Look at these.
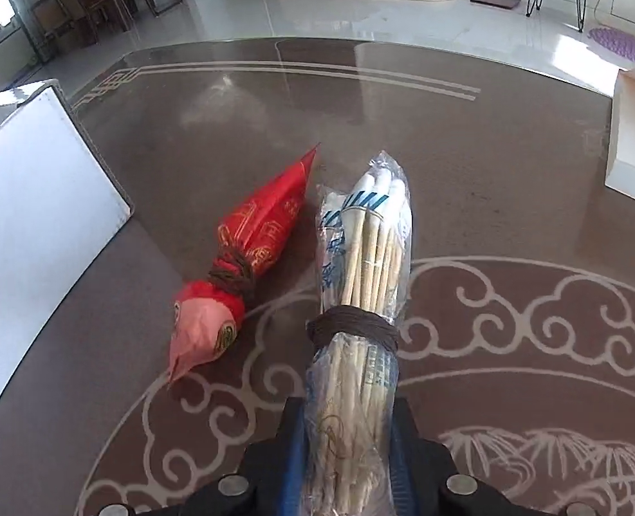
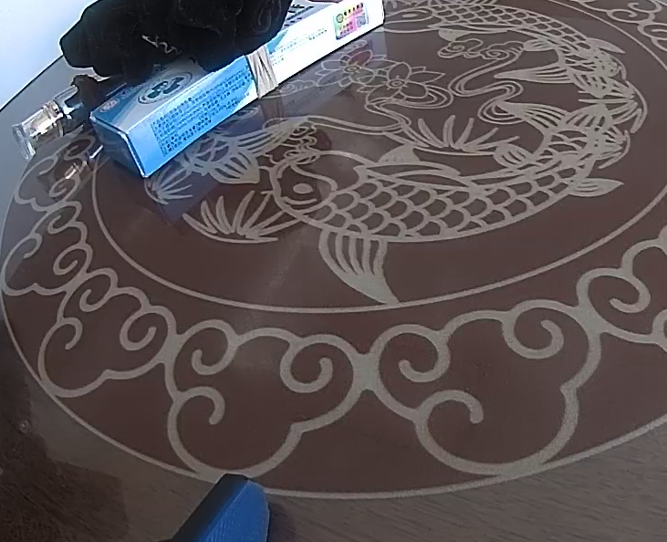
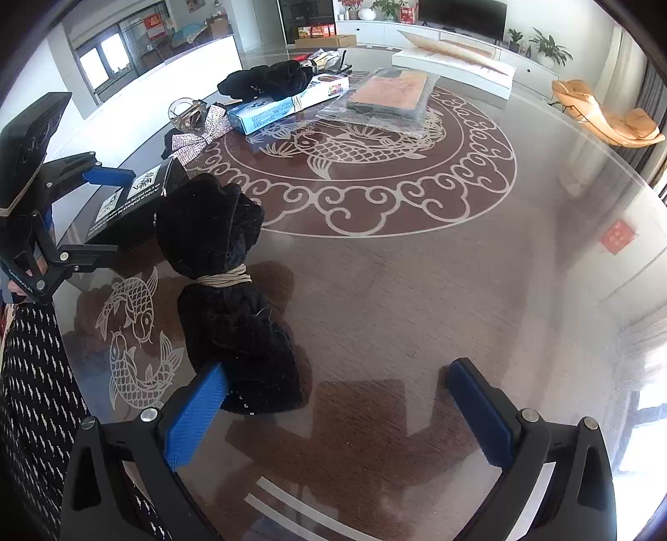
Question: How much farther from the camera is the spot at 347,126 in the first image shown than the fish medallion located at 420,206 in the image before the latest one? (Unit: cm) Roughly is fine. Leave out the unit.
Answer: 7

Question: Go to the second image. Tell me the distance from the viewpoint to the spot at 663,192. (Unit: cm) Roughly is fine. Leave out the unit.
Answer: 15

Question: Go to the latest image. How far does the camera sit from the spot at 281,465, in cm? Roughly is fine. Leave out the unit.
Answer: 10

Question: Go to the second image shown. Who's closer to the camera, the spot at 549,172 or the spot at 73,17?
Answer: spot at 549,172

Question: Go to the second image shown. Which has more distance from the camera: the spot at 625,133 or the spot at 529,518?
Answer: spot at 625,133

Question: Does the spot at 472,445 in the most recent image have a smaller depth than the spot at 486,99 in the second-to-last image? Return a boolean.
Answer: True

